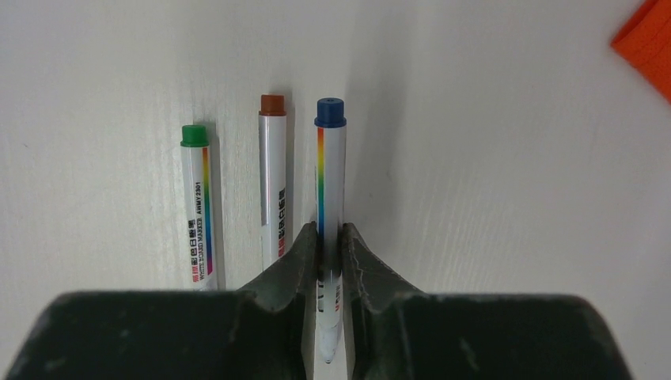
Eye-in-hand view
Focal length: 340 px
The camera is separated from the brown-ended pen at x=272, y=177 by 0.140 meters.
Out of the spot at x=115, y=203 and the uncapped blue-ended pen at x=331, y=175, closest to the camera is the uncapped blue-ended pen at x=331, y=175.
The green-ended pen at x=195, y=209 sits 0.142 meters from the camera.
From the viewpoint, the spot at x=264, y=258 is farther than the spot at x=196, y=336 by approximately 0.120 meters.
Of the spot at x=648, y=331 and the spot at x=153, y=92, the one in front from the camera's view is the spot at x=153, y=92.
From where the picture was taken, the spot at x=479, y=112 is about 0.142 meters away.
